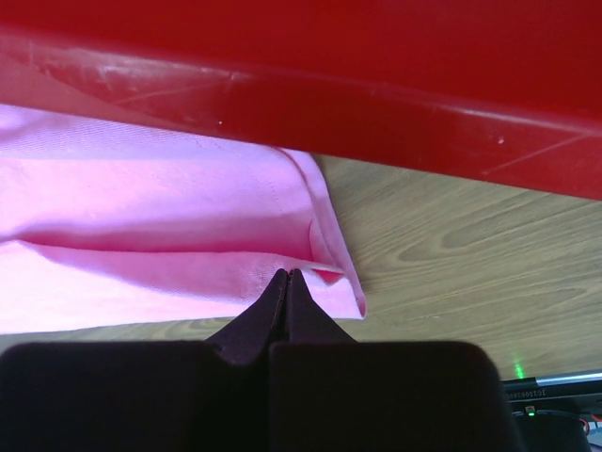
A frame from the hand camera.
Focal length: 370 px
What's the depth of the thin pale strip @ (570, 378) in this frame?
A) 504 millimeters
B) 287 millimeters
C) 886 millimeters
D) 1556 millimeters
B
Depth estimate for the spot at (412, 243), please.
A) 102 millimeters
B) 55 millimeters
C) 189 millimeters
C
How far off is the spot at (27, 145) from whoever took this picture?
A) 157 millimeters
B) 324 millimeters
A
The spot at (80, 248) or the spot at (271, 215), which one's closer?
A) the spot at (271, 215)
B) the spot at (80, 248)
A
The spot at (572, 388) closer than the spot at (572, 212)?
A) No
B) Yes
A
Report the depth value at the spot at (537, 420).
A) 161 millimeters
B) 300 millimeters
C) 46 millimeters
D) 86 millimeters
B
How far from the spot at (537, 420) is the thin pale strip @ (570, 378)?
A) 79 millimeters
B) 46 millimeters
B
